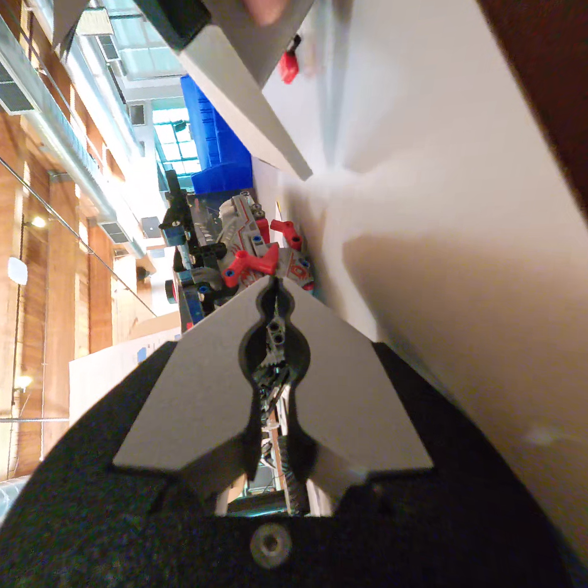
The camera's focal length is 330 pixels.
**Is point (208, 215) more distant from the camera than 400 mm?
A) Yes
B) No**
A

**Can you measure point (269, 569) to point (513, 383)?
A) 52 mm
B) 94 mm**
A

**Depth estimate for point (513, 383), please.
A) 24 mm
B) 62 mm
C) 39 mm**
B

